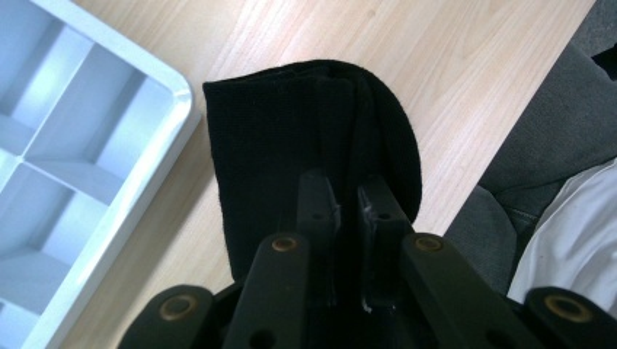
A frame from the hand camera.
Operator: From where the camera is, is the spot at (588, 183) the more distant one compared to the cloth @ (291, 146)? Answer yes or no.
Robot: yes
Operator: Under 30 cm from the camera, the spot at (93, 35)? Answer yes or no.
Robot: yes
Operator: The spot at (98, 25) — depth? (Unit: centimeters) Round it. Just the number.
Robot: 14
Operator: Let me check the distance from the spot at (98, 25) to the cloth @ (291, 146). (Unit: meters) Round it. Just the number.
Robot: 0.11
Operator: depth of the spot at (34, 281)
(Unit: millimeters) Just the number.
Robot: 195
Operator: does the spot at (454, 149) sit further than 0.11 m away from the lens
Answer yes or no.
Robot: yes
